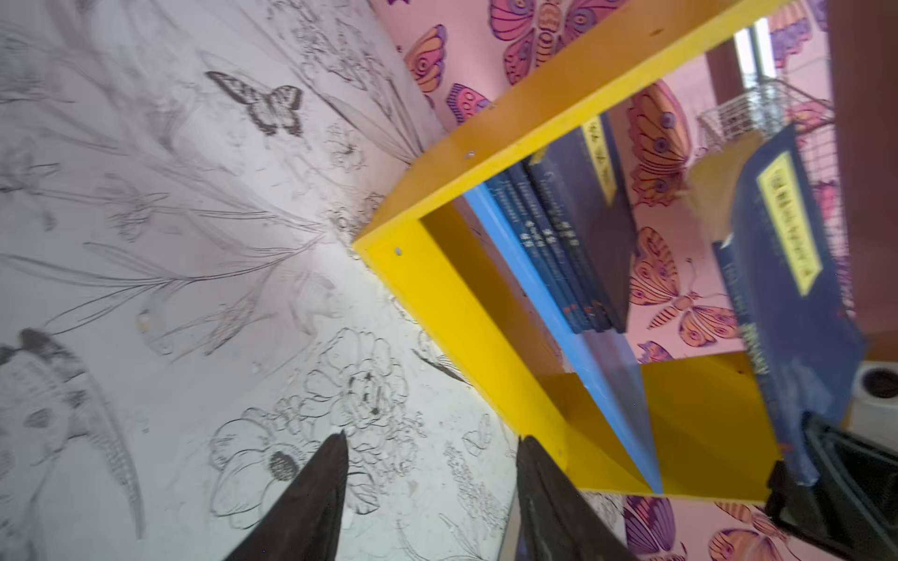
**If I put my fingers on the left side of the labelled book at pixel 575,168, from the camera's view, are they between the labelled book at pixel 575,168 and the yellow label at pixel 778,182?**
No

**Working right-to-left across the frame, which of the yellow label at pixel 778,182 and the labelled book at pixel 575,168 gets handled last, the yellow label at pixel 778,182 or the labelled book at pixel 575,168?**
The labelled book

